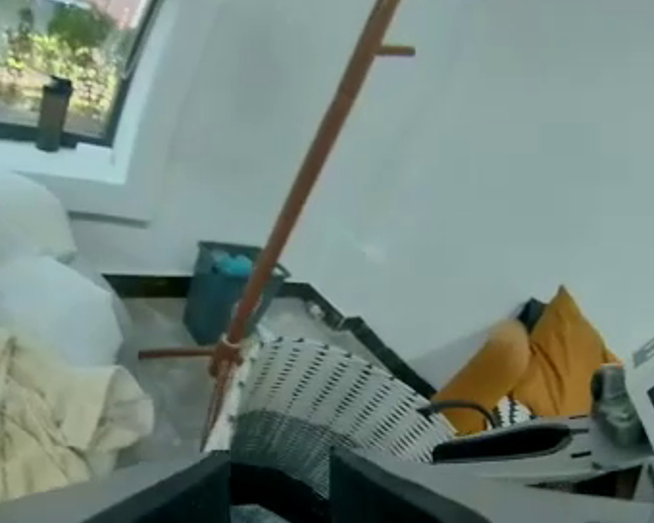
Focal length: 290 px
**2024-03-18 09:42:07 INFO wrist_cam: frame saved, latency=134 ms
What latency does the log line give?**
134 ms

**How much distance separates the camera from the basket at (320, 379)?**
About 41.0cm

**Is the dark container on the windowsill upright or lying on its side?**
Upright

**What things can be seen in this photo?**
There is a window with a dark bottle on its sill, a wooden stand, a blue-grey bin, a black and white woven basket, mustard cushions, white pillows and a cream cloth.

**Report the point-to-point distance between the wooden coat stand at (320, 145) and the basket at (320, 379).**
About 35.3cm

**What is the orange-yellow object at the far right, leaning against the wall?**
It is a cushion.

